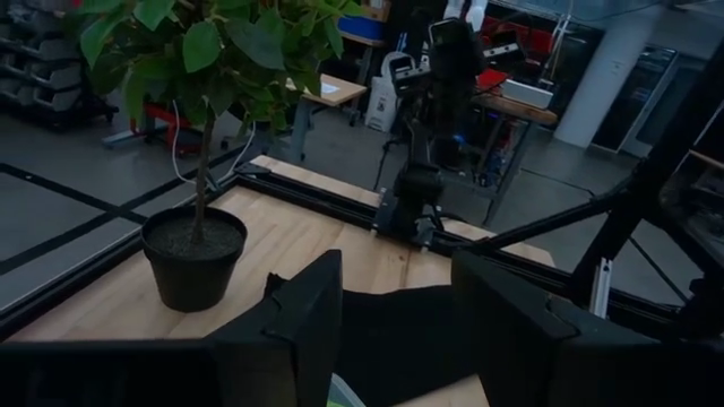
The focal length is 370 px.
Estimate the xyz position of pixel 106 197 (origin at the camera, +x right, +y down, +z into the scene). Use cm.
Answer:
(-153.7, -6.0, 216.3)

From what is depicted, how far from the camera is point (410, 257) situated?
707 mm

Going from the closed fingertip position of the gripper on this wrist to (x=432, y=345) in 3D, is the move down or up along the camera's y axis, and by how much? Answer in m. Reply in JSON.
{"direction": "down", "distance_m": 0.174}

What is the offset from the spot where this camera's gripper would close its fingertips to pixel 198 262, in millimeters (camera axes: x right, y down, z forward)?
(-195, 43, 296)

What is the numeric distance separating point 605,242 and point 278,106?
61.6 centimetres

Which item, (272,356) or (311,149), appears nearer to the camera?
(272,356)

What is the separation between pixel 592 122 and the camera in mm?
5225

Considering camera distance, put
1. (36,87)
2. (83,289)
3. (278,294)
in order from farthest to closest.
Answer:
(36,87)
(83,289)
(278,294)

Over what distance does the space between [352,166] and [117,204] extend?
1898 mm

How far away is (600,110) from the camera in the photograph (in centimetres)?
515.1

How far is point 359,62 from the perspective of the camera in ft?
15.997

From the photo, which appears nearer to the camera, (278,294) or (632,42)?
(278,294)

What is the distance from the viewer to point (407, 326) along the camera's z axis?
1.734 feet

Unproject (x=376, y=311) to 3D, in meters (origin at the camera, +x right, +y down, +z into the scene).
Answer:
(0.017, 0.152, 0.535)

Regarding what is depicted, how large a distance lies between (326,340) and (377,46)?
16.834 feet

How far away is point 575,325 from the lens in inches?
2.43

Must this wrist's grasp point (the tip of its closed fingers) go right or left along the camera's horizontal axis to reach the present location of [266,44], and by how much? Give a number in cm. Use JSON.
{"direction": "left", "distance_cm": 7.9}

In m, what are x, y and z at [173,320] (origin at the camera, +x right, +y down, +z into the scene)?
(-0.233, 0.138, 0.443)

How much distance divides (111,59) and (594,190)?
5.107 metres

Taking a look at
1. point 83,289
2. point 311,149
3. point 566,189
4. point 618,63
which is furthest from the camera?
point 618,63

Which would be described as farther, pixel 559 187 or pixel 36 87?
pixel 559 187

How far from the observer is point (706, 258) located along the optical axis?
67.5 centimetres

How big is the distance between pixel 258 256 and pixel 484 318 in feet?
1.797

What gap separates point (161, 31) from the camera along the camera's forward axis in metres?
0.251

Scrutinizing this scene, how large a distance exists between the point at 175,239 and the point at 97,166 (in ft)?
8.356

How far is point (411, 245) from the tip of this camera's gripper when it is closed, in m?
0.640

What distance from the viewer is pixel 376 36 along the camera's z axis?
4.744m
